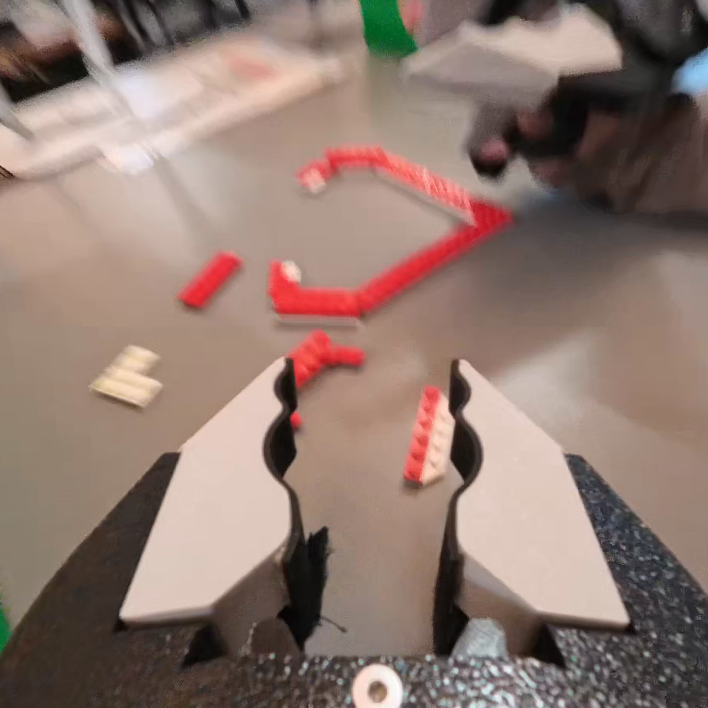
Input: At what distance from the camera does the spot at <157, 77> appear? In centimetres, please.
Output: I'd say 57.1 cm.
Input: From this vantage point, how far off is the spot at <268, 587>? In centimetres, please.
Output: 6.5 cm.
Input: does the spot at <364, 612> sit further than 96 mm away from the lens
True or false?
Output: True.
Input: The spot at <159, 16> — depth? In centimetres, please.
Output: The camera is 364.5 cm from the spot at <159, 16>.
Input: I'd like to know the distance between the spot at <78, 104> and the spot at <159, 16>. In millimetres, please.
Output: Around 4057 mm, point to point.
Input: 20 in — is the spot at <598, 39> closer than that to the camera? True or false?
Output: True.
